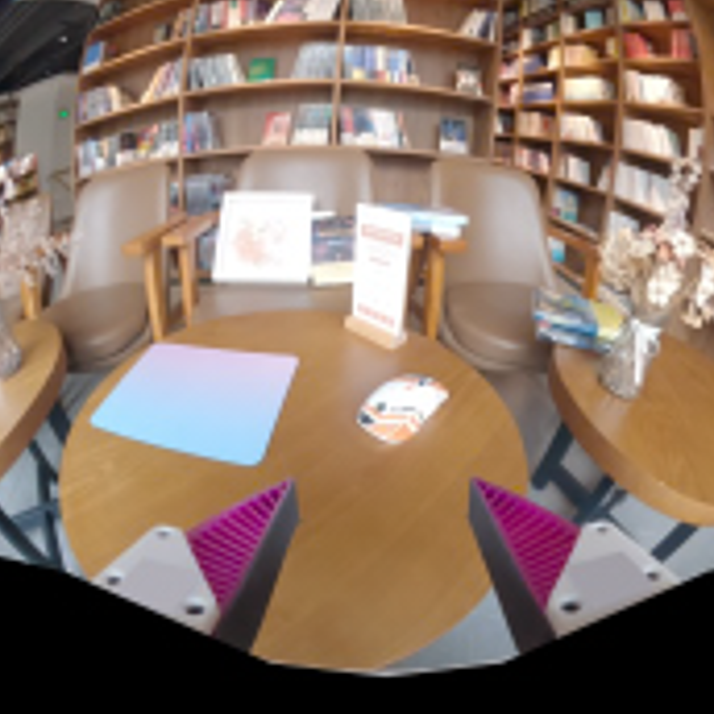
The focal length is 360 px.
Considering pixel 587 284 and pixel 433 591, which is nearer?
pixel 433 591

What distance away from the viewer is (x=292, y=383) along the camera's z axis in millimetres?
485

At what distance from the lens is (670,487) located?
0.312 m

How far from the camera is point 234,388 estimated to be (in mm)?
467

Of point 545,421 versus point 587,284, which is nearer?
point 587,284

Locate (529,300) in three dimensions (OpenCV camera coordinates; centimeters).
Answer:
(52.1, -16.9, 100.9)

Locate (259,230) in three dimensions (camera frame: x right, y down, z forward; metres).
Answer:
(-0.297, -0.375, 1.018)

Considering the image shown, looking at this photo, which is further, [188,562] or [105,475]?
[105,475]

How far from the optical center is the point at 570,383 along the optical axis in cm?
50.7

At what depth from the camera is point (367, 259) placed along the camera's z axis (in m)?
0.549

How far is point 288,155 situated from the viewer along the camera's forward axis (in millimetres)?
1029

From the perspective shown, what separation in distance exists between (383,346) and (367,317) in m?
0.060

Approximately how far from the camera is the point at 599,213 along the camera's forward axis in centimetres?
219.4

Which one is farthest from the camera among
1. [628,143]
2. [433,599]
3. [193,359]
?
[628,143]

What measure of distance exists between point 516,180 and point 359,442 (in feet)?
3.716

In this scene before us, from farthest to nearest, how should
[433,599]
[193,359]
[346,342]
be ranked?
[346,342] → [193,359] → [433,599]

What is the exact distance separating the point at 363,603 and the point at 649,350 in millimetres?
514

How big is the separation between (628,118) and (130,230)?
2863mm

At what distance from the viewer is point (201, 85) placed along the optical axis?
4.540ft

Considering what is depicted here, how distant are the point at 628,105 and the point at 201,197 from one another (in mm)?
2708

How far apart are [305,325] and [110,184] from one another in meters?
1.028

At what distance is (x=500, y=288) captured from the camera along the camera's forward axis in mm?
1079

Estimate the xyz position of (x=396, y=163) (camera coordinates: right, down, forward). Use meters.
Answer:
(0.220, -1.164, 1.969)
